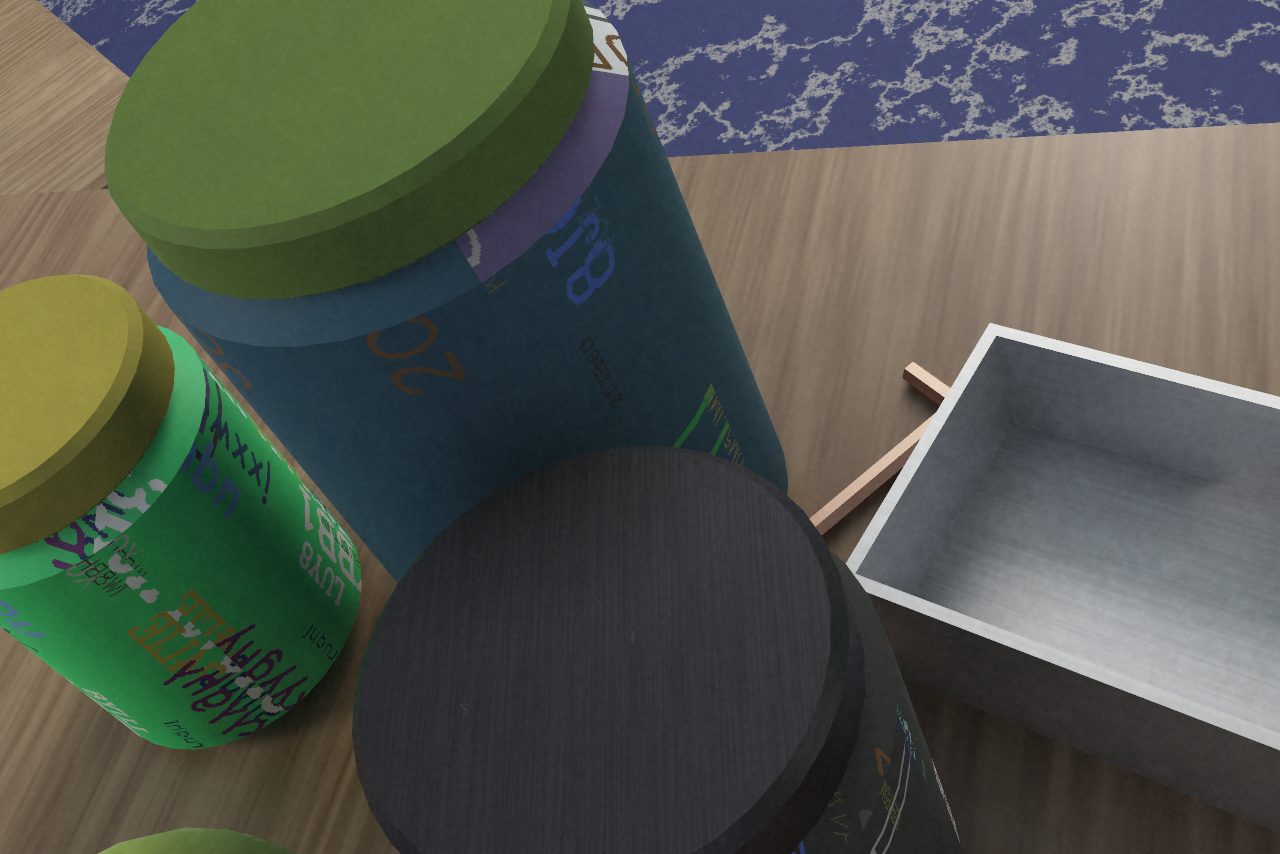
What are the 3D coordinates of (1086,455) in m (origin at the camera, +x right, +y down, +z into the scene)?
(0.093, 0.006, 0.303)

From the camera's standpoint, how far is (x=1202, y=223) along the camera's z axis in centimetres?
33.5

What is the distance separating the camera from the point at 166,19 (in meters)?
2.104

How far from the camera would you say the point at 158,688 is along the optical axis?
304 mm

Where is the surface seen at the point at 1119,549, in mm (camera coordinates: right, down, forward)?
(94, 24, 288)

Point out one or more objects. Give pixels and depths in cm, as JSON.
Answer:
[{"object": "hex key", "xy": [886, 462], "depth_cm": 31.6}]

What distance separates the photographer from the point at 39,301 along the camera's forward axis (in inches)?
11.45

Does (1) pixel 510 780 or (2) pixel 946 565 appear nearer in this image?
(1) pixel 510 780

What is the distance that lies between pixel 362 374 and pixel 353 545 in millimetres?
128

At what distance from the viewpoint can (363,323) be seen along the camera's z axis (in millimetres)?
219

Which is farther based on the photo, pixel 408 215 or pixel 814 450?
pixel 814 450

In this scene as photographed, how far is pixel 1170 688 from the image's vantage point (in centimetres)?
26.8

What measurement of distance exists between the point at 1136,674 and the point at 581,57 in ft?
0.497

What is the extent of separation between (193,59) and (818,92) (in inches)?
54.33

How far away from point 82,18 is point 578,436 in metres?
2.192

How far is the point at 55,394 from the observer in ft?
0.890

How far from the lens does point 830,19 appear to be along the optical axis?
1.634 m
